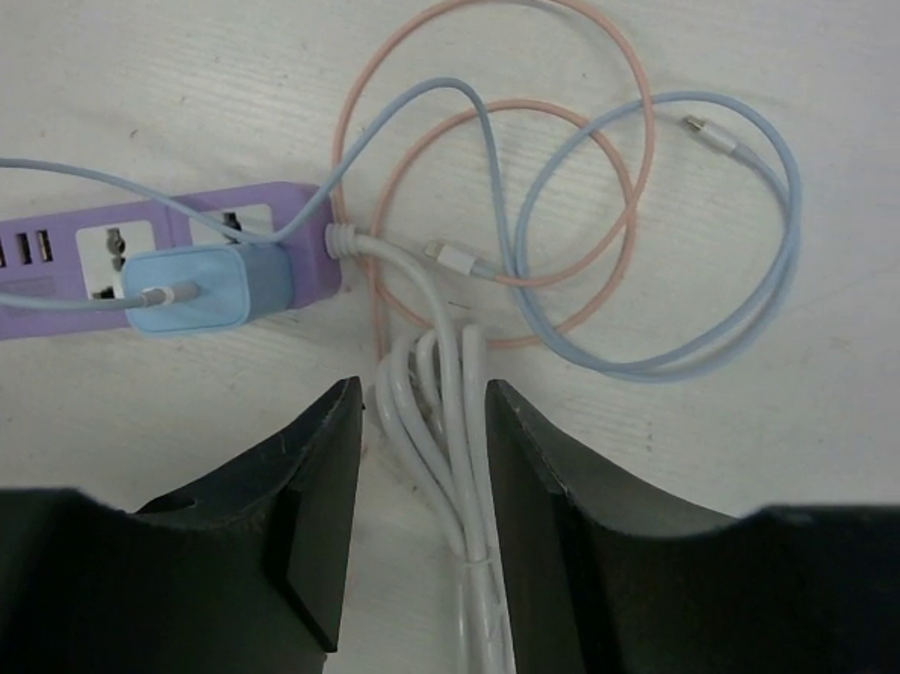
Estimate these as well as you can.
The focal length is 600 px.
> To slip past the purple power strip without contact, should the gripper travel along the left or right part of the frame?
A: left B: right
B
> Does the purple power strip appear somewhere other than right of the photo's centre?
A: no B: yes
B
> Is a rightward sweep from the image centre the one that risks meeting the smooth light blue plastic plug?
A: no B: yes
A
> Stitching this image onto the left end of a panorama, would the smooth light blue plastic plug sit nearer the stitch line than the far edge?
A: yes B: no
B
